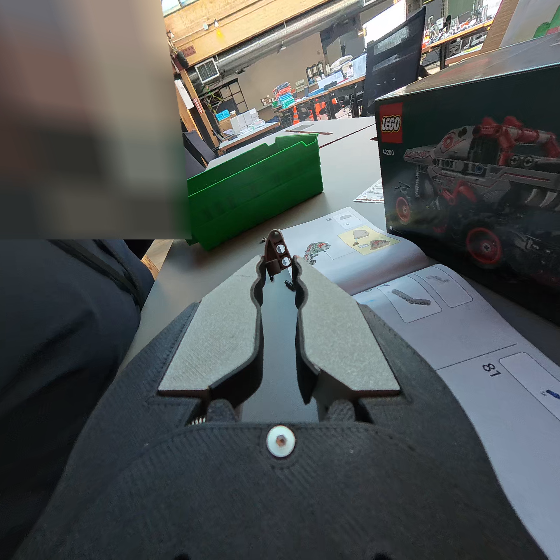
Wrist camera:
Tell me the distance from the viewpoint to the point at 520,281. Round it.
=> 6 inches
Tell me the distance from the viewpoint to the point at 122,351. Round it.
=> 11 inches
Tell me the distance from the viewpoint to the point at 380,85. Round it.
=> 54 inches
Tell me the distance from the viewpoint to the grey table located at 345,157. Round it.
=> 24 inches
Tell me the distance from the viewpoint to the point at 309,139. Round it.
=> 18 inches
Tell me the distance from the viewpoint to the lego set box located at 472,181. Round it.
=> 6 inches
